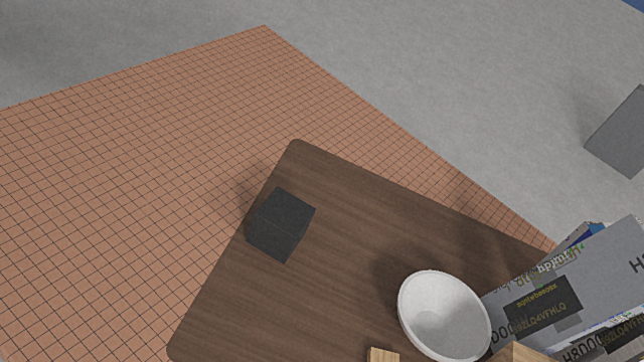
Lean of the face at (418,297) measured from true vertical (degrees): 50°
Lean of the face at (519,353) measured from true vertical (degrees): 90°
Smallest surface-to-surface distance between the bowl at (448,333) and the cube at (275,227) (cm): 10 cm
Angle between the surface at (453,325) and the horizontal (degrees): 34°
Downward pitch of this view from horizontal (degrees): 44°
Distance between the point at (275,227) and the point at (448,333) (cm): 20 cm
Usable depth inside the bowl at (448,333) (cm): 3 cm
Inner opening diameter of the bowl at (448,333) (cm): 9 cm
